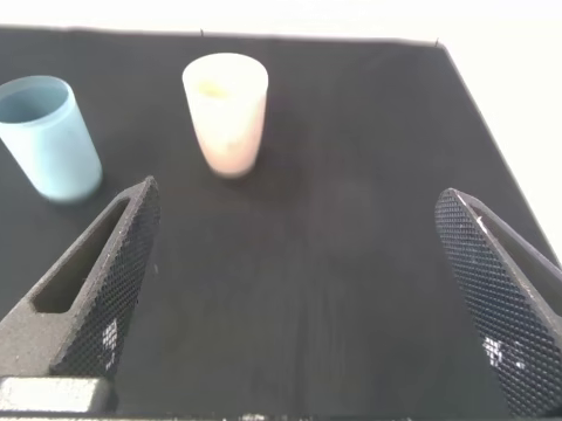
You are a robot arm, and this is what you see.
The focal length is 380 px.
Along the camera's viewing axis, the cup at [31, 109] is 14.0 in out.
Measured across, the cup at [31, 109] comes to 2.6 in.
